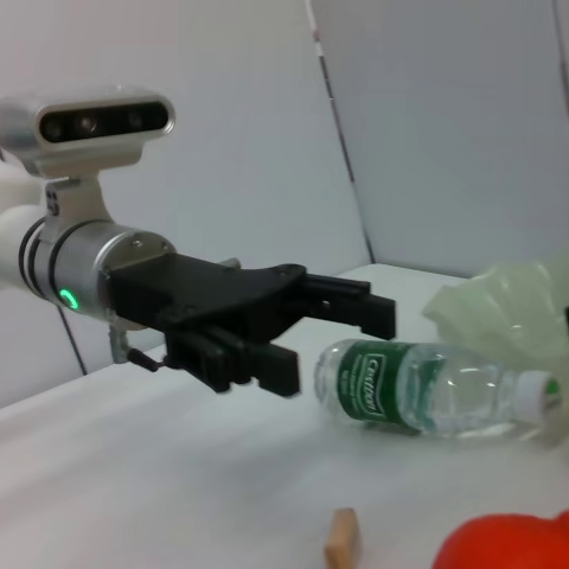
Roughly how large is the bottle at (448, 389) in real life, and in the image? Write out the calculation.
Actual span ≈ 17.5 cm
Endpoints: (316, 375), (560, 402)
Span in pixels = √((560 - 316)² + (402 - 375)²) = 245 px
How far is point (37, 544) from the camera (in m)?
0.500
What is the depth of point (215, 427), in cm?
61.0
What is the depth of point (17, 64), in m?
0.773
